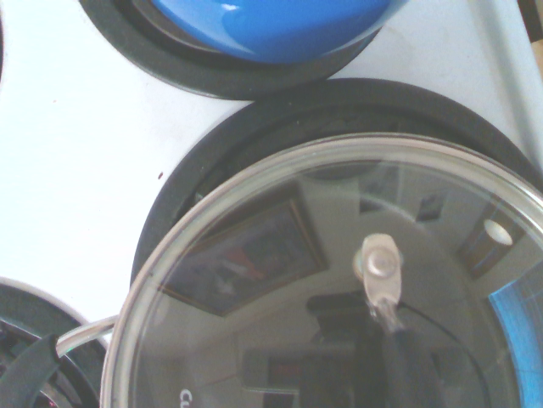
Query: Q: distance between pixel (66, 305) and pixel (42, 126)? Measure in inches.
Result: approx. 3.4 in
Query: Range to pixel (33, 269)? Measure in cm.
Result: approx. 24.8 cm
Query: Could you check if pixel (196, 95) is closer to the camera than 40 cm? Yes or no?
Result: yes
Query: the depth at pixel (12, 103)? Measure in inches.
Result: approx. 9.6 in
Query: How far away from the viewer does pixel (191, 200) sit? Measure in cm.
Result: approx. 24.2 cm
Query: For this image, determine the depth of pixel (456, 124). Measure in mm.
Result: approx. 249 mm
